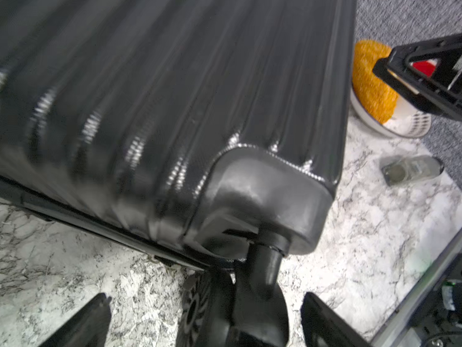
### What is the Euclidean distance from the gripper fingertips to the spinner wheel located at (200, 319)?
I'd put it at 0.008 meters.

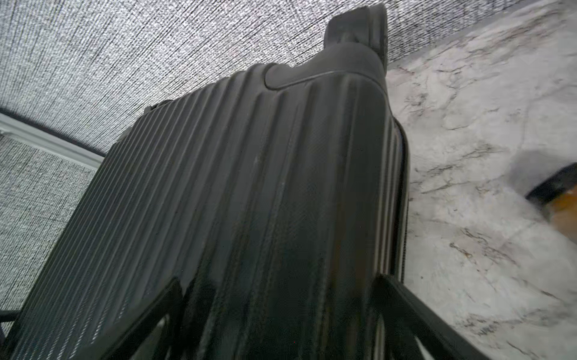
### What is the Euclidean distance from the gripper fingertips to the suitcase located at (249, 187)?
I'd put it at 0.049 meters.

